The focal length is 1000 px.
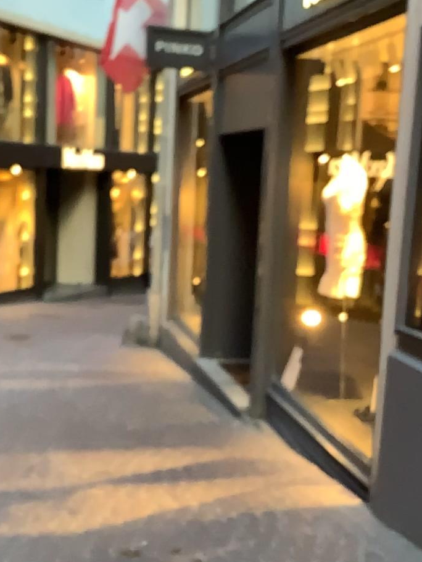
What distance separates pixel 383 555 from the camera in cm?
417

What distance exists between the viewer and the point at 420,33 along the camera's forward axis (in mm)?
4662

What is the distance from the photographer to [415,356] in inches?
179

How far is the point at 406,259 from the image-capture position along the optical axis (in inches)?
197
